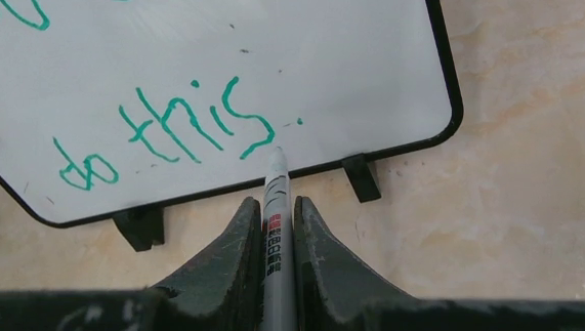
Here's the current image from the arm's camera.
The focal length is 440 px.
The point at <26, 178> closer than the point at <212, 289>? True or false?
False.
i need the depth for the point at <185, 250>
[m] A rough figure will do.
Around 0.31 m.
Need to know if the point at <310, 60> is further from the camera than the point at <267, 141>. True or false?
False.
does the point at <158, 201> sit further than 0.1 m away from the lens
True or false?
True.
